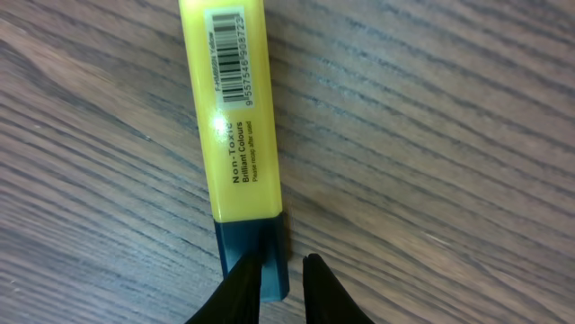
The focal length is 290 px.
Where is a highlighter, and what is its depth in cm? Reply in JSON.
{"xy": [225, 22], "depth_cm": 8.1}
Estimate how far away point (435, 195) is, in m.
0.118
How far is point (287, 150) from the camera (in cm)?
11.0
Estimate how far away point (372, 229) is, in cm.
12.0
